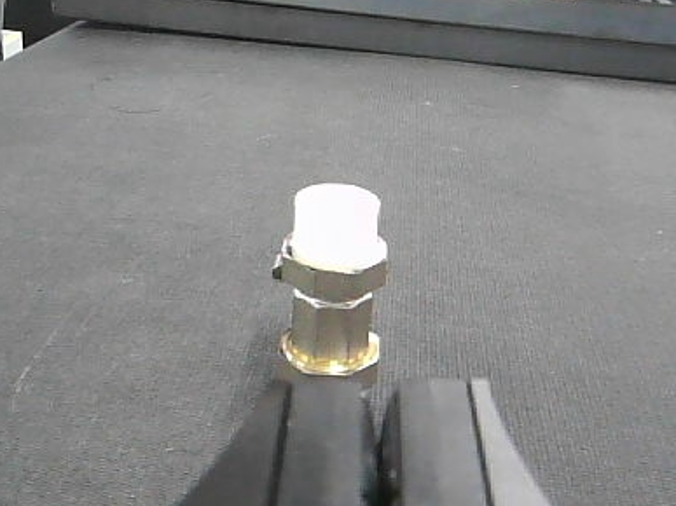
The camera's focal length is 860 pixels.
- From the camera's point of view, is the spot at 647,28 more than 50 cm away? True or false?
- true
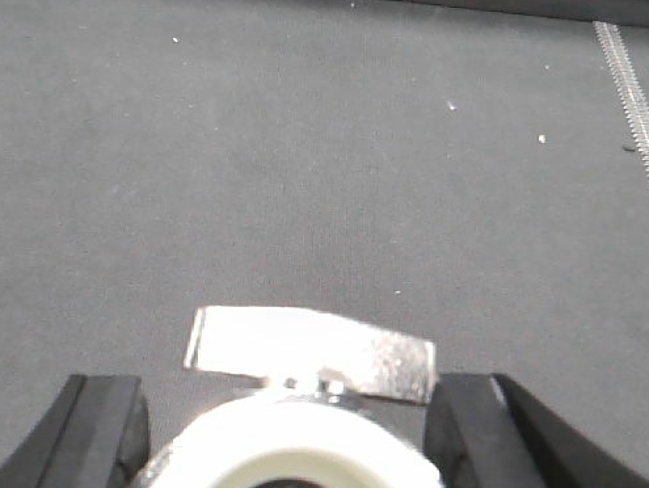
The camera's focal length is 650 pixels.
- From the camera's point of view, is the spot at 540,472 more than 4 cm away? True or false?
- true
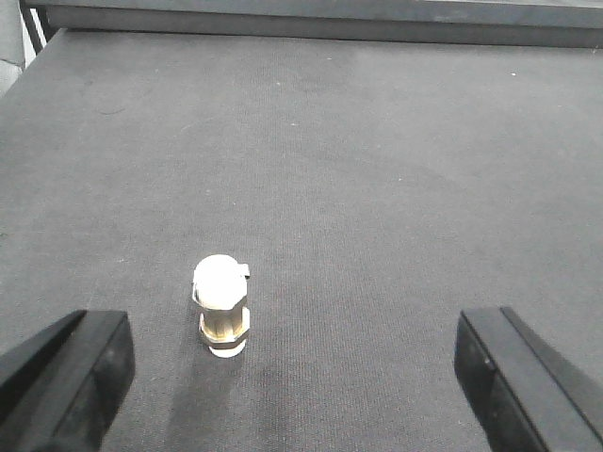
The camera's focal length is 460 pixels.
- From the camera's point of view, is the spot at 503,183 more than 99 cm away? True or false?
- false
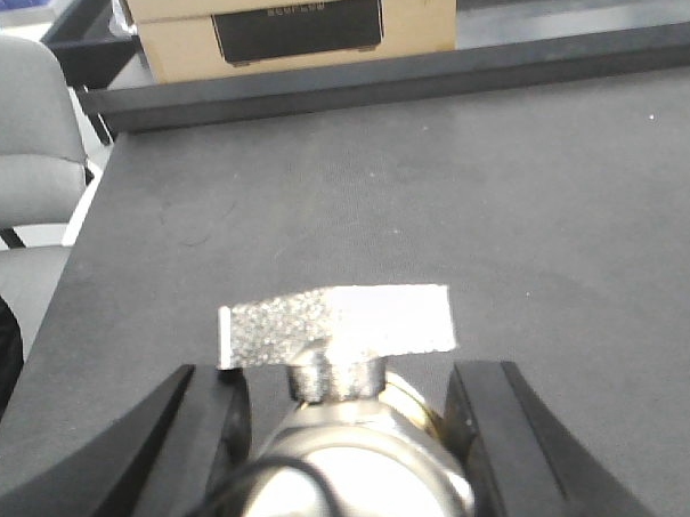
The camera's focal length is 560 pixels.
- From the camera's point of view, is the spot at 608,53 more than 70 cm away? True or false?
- true
